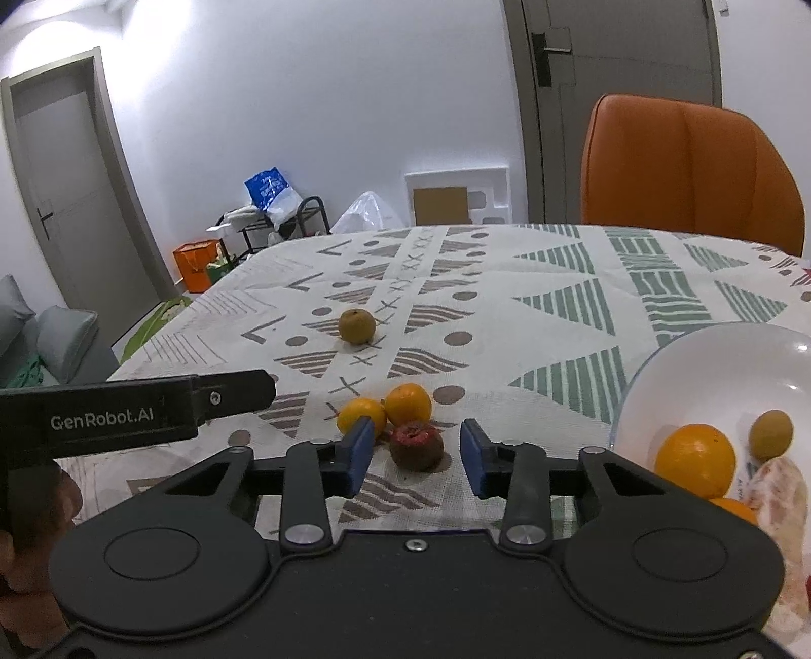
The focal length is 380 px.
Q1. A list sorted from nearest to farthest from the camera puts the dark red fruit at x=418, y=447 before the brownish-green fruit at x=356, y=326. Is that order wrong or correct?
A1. Correct.

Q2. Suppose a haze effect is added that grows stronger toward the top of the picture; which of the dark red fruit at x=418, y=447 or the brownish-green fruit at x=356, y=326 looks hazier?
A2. The brownish-green fruit.

